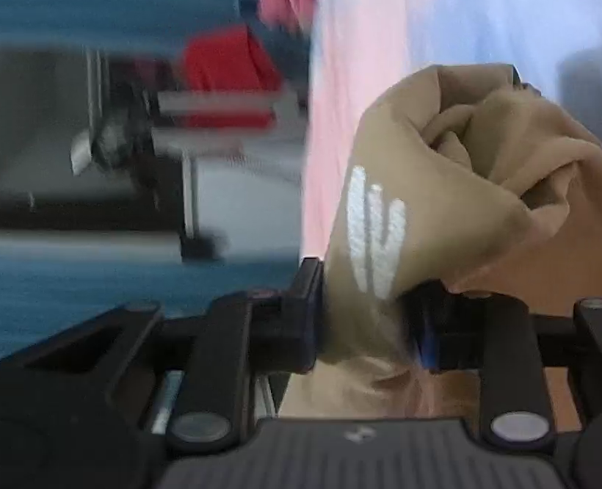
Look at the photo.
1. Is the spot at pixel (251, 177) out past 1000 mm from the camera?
yes
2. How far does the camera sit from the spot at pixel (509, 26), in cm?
~30.3 cm
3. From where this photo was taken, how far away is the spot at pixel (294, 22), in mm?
~1418 mm
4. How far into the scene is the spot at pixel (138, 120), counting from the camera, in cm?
~128.6 cm
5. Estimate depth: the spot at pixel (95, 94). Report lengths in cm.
~186.9 cm
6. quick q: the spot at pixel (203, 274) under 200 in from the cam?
yes
